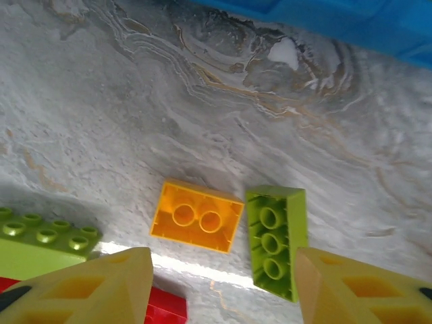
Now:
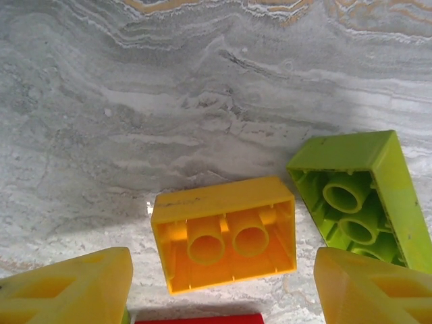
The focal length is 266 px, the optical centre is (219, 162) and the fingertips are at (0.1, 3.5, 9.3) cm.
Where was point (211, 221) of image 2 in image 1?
[193, 199]
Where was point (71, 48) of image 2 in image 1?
[164, 82]
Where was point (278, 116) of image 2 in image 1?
[250, 164]
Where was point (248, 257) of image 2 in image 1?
[203, 233]
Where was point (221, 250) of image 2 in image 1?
[191, 219]
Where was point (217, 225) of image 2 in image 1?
[197, 202]
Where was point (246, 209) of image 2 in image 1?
[216, 199]
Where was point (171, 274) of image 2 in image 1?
[156, 221]
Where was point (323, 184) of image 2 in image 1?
[261, 208]
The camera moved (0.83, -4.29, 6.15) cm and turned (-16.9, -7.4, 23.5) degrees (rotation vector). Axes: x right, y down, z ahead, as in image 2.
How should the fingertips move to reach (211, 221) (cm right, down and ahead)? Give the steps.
Same point in image 1: (193, 199)
Lens distortion: small
Corrected for the turn = (193, 199) rotated by (16.9, 7.4, -23.5) degrees = (228, 122)
Disparity in y = 122 - 221 = -99 px
Pixels from centre = 122 - 162 = -40 px
Depth = (focal length * move down - pixels from centre * move ahead) / disparity = (266 * (-4.29) - (-40) * 6.15) / (-99) = (-1141.14 - (-246)) / (-99) = -895.14 / (-99) = 9.0 cm
Right of the camera = (x - centre x) * depth / focal length = (211 - 219) * 9.0 / 266 = -0.3 cm
Down from the camera = (y - centre y) * depth / focal length = (221 - 162) * 9.0 / 266 = 2.0 cm
From the fingertips = (right, down, depth) - fingertips = (-0.3, 2.0, 9.0) - (0.1, 3.5, 9.3) = (-0.4, -1.5, -0.3) cm
Is that point where the fingertips would close? maybe
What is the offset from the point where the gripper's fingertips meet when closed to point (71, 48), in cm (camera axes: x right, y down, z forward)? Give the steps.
Same point in image 1: (164, 82)
Lens distortion: small
Corrected for the turn = (164, 82) rotated by (16.9, 7.4, -23.5) degrees = (147, 18)
Disparity in x = 147 - 71 = 76 px
Pixels from centre = 147 - 219 = -72 px
Depth = (focal length * move right - pixels from centre * move ahead) / disparity = (266 * 0.83 - (-72) * 6.15) / 76 = (220.78 - (-442.8)) / 76 = 663.58 / 76 = 8.7 cm
Right of the camera = (x - centre x) * depth / focal length = (71 - 219) * 8.7 / 266 = -4.8 cm
Down from the camera = (y - centre y) * depth / focal length = (48 - 162) * 8.7 / 266 = -3.7 cm
From the fingertips = (right, down, depth) - fingertips = (-4.8, -3.7, 8.7) - (0.1, 3.5, 9.3) = (-4.9, -7.2, -0.6) cm
Is that point where the fingertips would close? no
